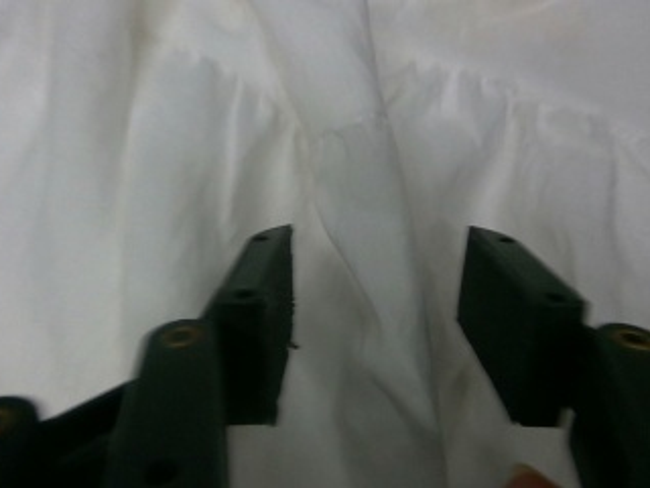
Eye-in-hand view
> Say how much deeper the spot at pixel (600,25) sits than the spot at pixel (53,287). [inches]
2.5 inches
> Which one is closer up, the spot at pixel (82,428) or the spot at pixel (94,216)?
the spot at pixel (82,428)
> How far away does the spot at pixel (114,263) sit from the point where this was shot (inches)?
4.7 inches
